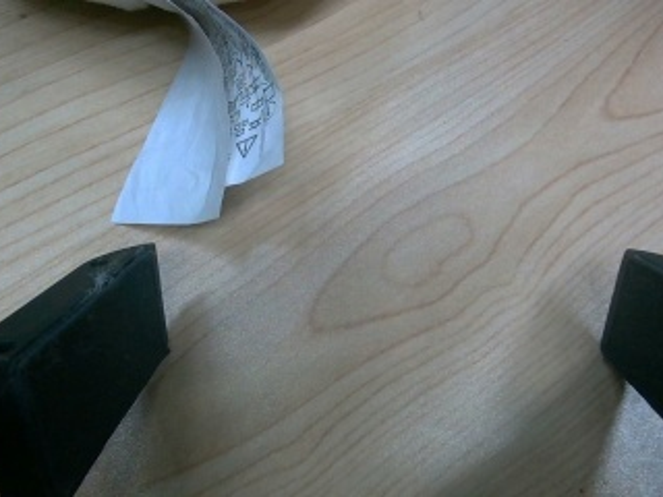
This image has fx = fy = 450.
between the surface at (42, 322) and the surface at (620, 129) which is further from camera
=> surface at (620, 129)
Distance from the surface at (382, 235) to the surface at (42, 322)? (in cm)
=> 7.0
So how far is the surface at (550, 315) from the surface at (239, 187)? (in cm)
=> 7.9
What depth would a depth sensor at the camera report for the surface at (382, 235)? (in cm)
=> 10.7
